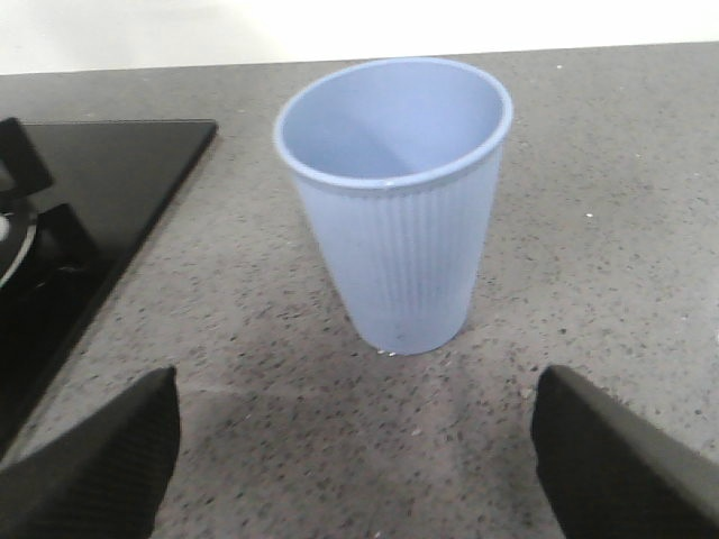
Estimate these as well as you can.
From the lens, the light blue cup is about 23.8 centimeters away.
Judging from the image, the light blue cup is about 10.8 centimeters long.
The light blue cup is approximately 7.3 centimeters in width.
